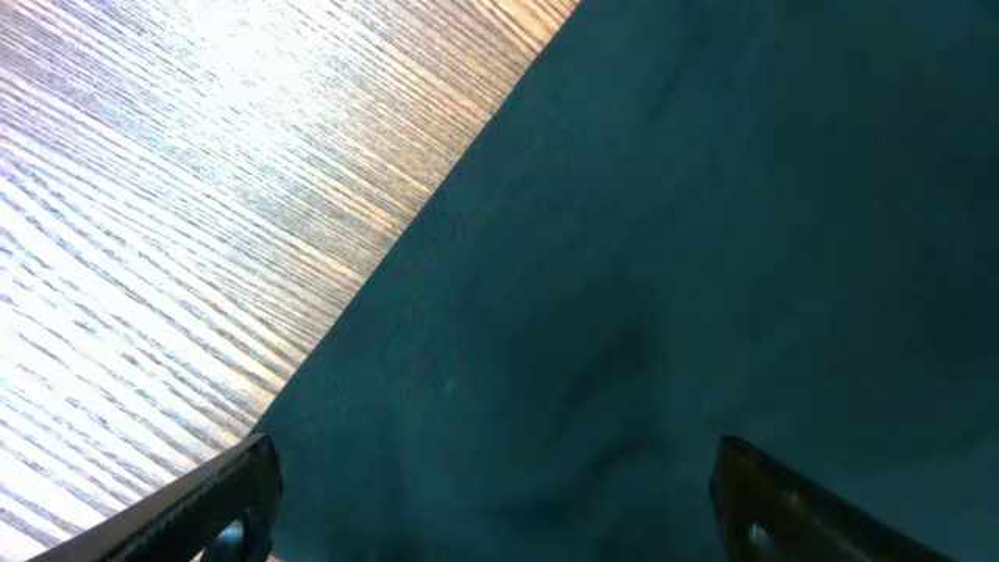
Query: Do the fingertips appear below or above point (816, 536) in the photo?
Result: The fingertips appear above point (816, 536) in the photo.
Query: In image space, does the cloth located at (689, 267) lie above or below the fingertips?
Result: The cloth located at (689, 267) appears above the fingertips in the camera image.
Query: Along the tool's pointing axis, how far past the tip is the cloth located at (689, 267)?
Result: About 9.2 centimeters, forward only.
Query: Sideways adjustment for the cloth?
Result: 6.7 centimeters right.
